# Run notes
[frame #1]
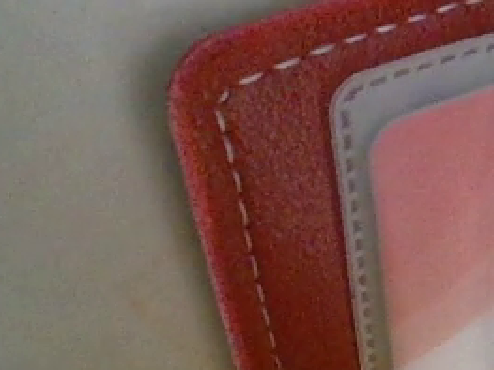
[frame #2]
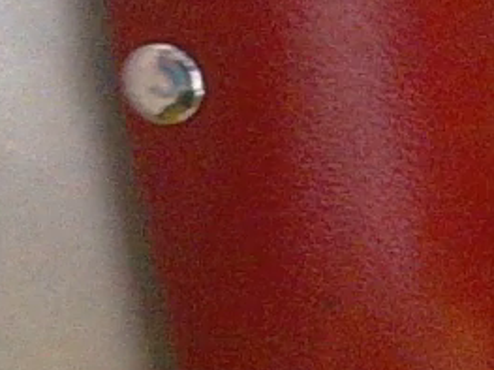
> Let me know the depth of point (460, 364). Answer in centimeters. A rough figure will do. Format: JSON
{"result_cm": 8}
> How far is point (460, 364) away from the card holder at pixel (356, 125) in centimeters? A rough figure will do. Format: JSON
{"result_cm": 4}
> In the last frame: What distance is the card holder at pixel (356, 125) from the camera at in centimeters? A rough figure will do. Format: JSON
{"result_cm": 7}
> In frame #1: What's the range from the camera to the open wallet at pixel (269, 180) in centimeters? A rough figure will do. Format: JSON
{"result_cm": 6}
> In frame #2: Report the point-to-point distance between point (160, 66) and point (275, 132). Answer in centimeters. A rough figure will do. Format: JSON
{"result_cm": 1}
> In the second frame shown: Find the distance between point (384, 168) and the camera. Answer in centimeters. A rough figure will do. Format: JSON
{"result_cm": 7}
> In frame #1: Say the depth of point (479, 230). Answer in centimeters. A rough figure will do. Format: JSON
{"result_cm": 7}
